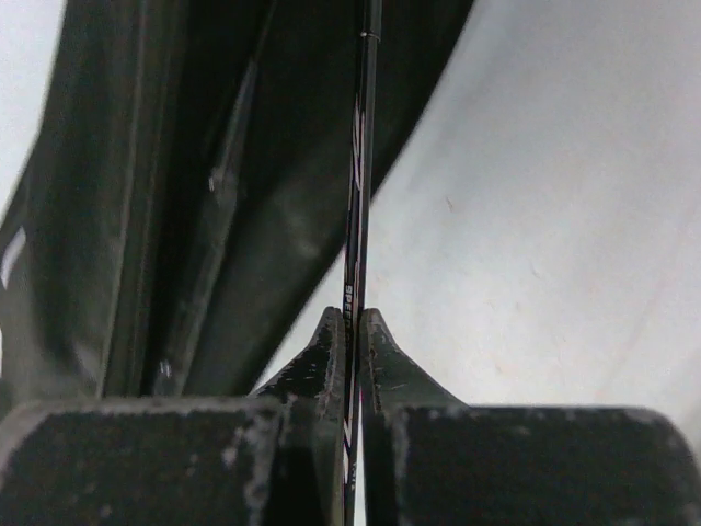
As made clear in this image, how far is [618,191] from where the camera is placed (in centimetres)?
24.2

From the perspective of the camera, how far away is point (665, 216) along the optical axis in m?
0.24

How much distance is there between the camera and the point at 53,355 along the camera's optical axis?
205 mm

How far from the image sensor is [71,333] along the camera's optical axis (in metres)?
0.21

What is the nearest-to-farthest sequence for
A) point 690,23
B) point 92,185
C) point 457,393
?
point 92,185
point 457,393
point 690,23

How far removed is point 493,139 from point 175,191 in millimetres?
154

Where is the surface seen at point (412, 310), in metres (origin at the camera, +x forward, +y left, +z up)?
(0.226, -0.030, -0.023)

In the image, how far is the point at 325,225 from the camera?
0.721 ft

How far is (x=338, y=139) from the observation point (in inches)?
8.71

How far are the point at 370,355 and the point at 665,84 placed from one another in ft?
0.81

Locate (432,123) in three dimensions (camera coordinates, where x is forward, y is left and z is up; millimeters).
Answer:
(230, -40, 68)

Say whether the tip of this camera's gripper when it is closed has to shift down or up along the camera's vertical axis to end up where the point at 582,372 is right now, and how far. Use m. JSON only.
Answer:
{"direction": "down", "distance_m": 0.037}

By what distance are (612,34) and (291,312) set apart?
0.22m

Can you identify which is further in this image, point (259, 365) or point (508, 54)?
point (508, 54)

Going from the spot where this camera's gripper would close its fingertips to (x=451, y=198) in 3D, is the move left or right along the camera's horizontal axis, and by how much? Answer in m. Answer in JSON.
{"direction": "right", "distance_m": 0.049}

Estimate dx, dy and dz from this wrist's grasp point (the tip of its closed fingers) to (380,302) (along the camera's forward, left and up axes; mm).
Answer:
(75, -13, -1)

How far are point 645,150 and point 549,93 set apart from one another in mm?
61

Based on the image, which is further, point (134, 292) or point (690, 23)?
point (690, 23)

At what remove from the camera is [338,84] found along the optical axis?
22.2 cm

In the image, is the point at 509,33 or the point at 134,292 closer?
the point at 134,292

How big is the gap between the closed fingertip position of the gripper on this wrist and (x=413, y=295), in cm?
8.2

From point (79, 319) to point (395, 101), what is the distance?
0.577ft

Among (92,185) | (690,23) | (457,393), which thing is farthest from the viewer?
(690,23)

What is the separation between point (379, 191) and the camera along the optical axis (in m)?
0.23

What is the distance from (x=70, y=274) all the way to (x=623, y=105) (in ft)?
0.93

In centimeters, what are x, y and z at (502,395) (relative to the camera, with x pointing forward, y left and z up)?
(23.0, -7.5, -6.5)

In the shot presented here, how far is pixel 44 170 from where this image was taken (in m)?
0.20
